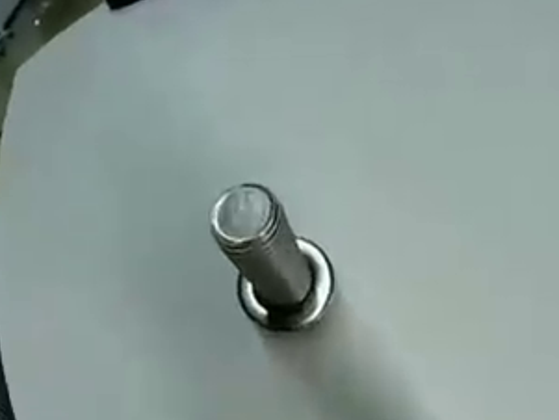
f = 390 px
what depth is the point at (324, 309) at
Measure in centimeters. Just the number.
13.6
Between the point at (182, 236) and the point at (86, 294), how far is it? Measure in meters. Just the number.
0.062
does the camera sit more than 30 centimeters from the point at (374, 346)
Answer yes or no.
no
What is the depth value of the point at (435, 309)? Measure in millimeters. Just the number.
139
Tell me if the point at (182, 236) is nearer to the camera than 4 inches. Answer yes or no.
no
